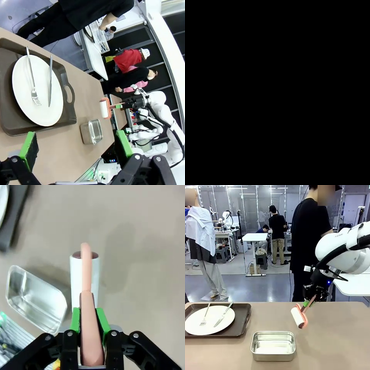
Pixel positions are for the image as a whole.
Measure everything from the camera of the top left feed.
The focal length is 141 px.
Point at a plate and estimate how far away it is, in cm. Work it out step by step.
Pixel: (37, 91)
Endpoints: (21, 57), (54, 124)
Size in the image = √((54 − 21)² + (124 − 57)²) = 75 px
Physical size ≈ 25.1 cm
Distance from the camera = focal length × physical size / size in the image = 141 × 25.1 / 75 = 47.2 cm
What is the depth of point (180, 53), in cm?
324.9
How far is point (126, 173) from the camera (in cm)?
7.8
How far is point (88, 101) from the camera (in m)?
0.91
